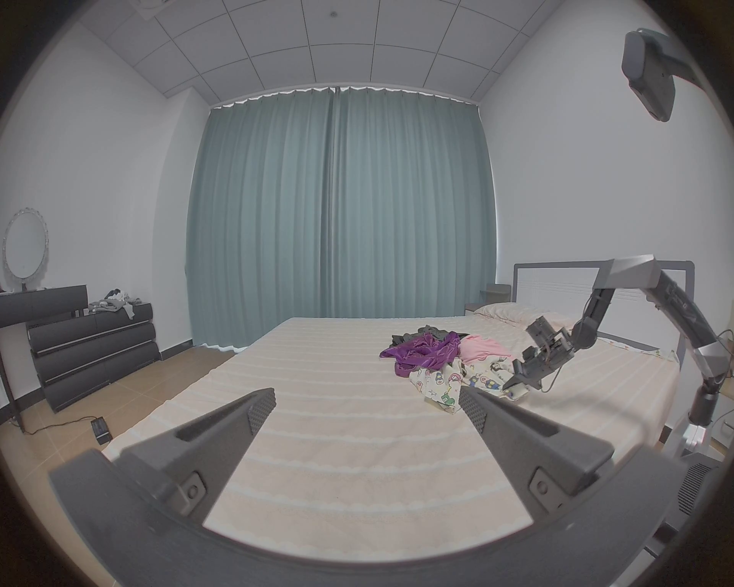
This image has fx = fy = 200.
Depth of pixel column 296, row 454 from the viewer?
29.0 cm
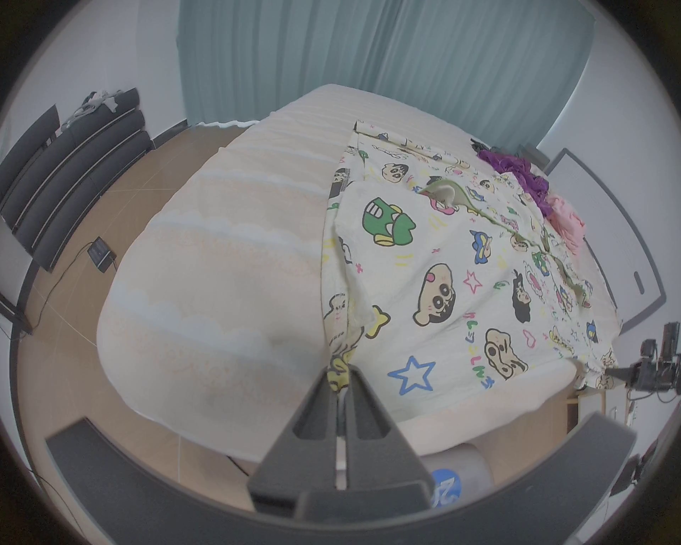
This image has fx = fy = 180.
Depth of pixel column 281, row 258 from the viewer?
12.2 cm
